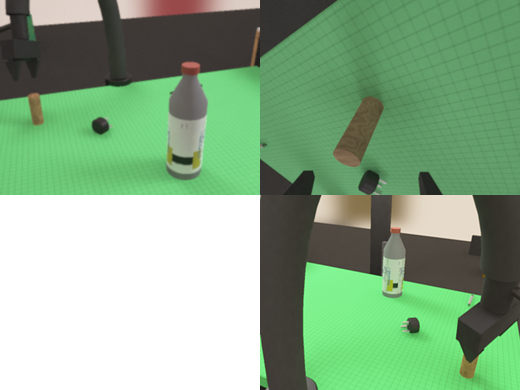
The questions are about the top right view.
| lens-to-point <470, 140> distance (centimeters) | 22.9 |
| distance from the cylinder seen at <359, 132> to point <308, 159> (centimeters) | 26.5 |
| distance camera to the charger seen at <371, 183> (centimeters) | 31.7 |
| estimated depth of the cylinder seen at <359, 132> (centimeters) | 18.6 |
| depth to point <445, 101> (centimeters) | 20.3 |
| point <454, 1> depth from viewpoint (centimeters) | 14.5 |
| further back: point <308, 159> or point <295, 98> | point <308, 159> |
